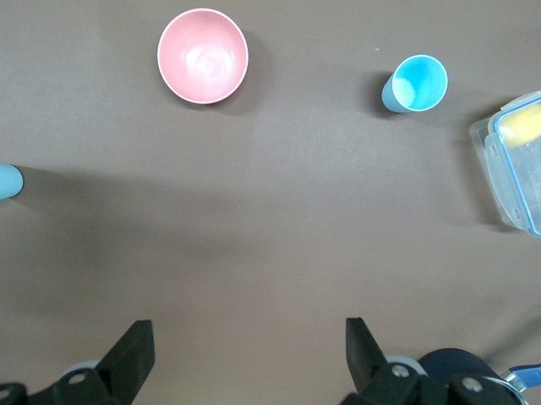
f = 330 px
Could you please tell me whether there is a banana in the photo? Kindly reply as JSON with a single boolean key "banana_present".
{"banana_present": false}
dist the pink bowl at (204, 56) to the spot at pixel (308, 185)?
26.7 cm.
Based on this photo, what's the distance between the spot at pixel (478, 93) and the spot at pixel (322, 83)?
25.6 cm.
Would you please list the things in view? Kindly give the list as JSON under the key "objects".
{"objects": ["pink bowl", "blue cup", "light blue object at the left edge", "clear container with a blue rim and something yellow inside", "black gripper fingers", "dark rounded object with a blue part at the lower right", "grey-brown surface"]}
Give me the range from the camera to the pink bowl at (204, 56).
52.1 cm.
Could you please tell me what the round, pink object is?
It is a bowl.
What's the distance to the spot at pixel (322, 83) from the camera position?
53.2 cm.
